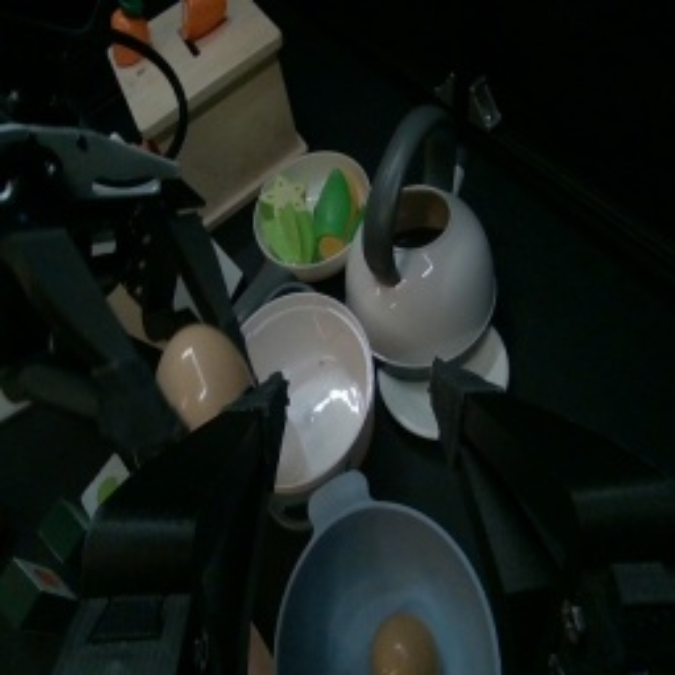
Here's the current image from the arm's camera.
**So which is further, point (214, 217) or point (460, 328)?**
Point (214, 217).

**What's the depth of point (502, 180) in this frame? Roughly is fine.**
44 cm.

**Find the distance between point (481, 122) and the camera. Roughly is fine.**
45 cm.

